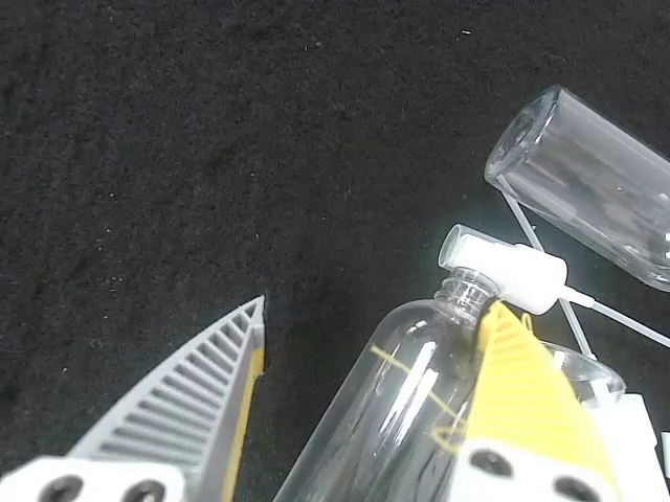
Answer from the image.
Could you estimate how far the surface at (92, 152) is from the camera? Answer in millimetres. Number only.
178
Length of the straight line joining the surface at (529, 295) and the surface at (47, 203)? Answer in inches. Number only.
6.8
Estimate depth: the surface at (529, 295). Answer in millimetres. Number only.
167
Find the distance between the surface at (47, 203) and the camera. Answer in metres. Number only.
0.171
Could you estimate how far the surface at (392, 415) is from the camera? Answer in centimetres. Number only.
13.0
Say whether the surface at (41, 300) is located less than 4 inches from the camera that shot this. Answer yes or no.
no
